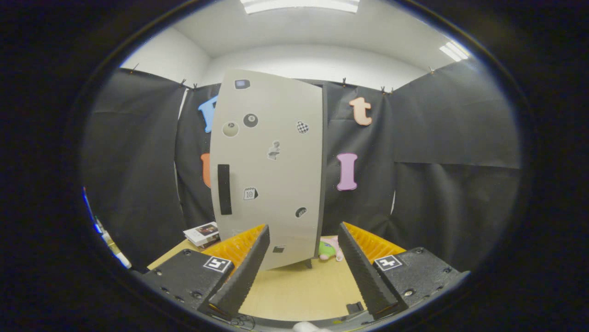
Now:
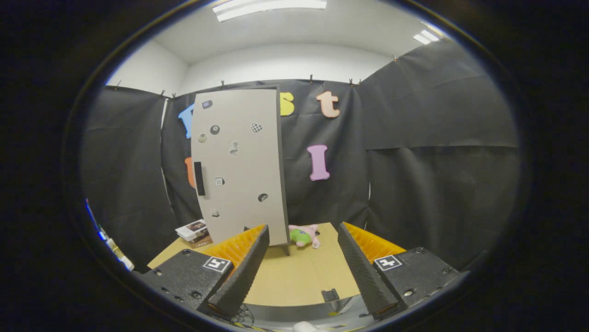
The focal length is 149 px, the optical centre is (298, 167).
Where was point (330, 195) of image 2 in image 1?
[354, 206]
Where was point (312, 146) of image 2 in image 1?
[343, 154]
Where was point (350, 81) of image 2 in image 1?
[382, 89]
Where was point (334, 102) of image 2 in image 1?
[367, 109]
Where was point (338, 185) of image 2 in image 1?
[364, 197]
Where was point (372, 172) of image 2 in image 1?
[398, 185]
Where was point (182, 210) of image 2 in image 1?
[193, 209]
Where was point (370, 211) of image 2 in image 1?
[390, 225]
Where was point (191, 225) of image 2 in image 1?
[201, 228]
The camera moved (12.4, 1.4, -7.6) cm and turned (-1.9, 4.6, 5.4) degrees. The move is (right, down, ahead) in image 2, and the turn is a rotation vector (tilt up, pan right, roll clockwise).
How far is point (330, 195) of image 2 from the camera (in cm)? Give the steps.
Same point in image 1: (354, 206)
Lens distortion: too large to triangulate
Estimated depth ≈ 123.4 cm
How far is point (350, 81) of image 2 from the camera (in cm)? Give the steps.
Same point in image 1: (382, 89)
Lens distortion: too large to triangulate
Estimated depth ≈ 118.2 cm
